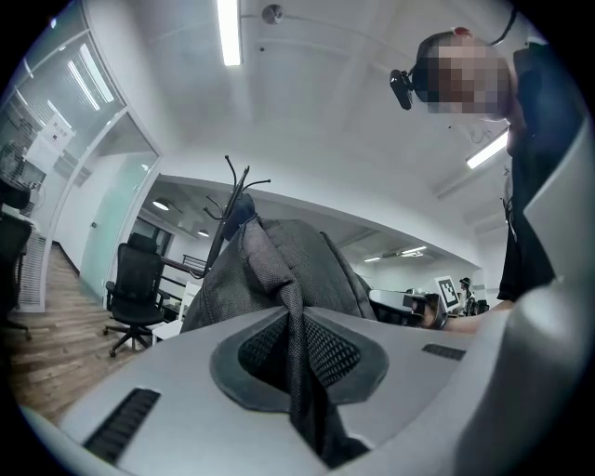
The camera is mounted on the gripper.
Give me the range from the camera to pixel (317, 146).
2.05 m
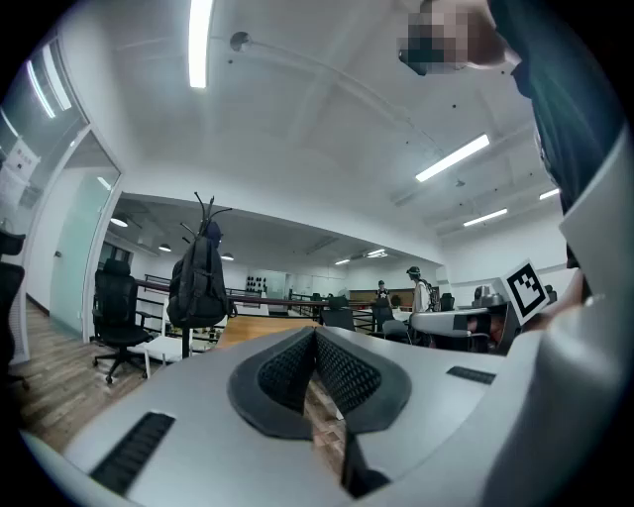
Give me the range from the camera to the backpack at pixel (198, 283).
0.61 m
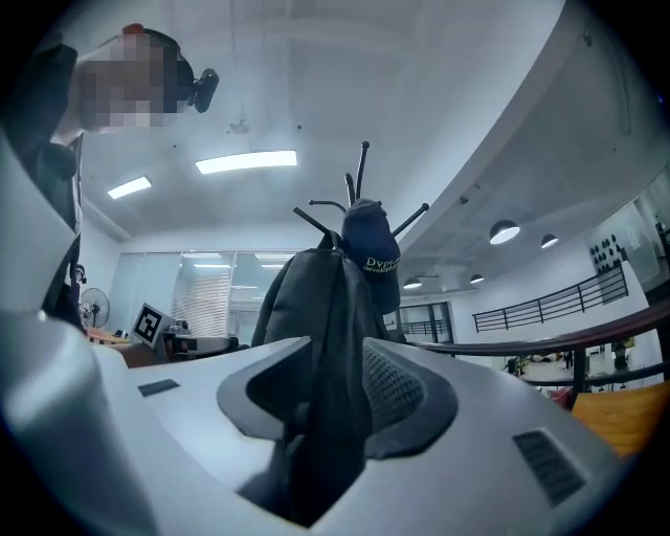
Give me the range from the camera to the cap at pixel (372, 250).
0.29 m
